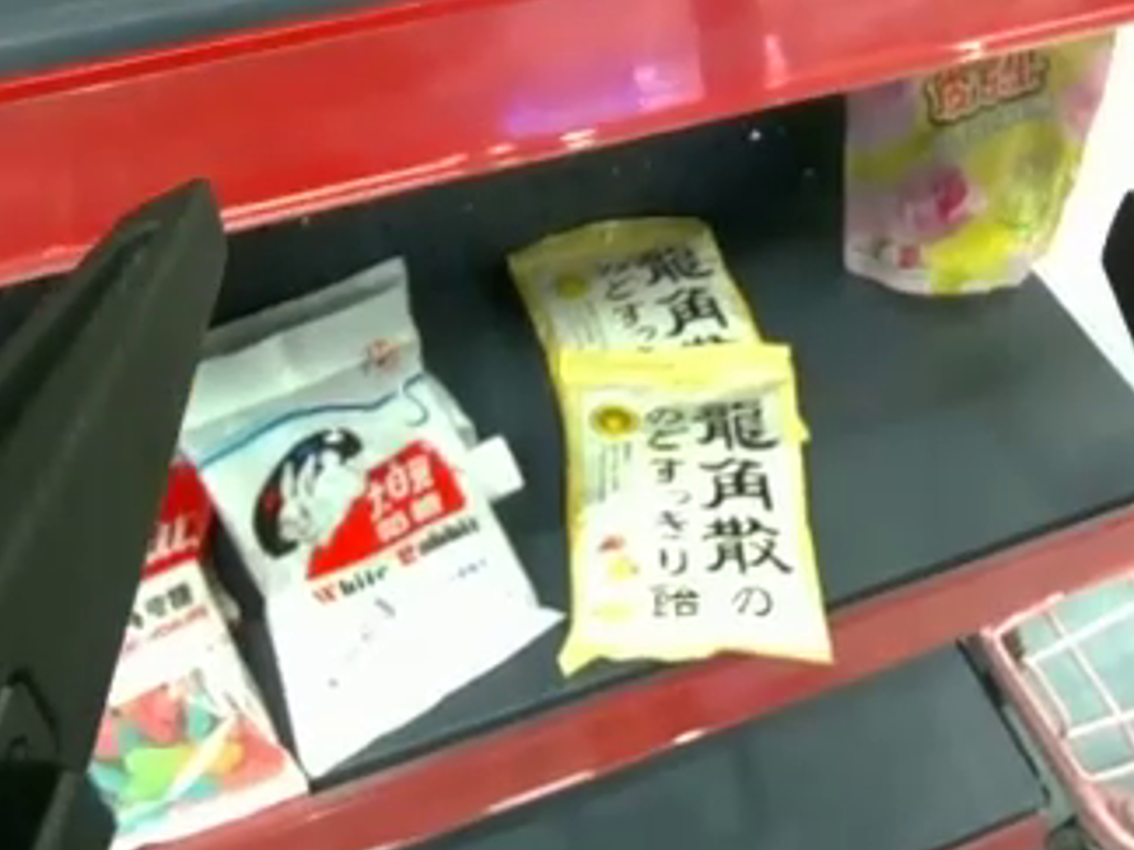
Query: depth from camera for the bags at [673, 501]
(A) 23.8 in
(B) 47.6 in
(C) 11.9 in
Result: A
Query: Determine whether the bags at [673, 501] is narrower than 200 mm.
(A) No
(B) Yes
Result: B
